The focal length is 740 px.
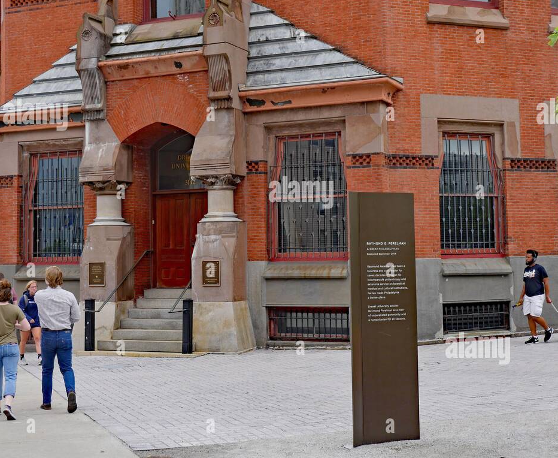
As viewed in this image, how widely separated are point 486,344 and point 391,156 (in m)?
4.20

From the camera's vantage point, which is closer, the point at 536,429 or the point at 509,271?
the point at 536,429

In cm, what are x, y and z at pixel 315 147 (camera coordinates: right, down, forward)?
(78, -172, 1550)

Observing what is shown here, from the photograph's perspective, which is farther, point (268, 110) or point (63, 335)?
point (268, 110)

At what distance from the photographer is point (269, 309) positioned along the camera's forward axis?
15587 mm

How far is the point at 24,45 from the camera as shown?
62.4ft

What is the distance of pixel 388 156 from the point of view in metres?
14.7

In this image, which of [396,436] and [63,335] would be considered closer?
[396,436]

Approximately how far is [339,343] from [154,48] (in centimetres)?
742

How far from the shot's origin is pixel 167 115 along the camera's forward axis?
52.2ft

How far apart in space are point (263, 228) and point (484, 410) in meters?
7.85

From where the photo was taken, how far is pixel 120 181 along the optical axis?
54.4ft

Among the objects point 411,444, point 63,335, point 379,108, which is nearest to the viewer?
point 411,444

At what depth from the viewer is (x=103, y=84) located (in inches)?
648

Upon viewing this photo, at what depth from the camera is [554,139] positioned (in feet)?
52.3

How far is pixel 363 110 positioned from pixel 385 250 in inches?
312

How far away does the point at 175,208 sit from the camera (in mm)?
17452

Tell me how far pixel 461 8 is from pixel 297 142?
178 inches

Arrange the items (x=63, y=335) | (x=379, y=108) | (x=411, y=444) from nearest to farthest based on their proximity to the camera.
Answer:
(x=411, y=444) → (x=63, y=335) → (x=379, y=108)

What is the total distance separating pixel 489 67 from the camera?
51.1 ft

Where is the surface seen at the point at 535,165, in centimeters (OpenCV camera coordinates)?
(556, -138, 1579)

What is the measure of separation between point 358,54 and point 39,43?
28.2 ft

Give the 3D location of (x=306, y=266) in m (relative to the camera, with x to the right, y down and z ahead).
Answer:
(0.56, 0.77, 15.22)
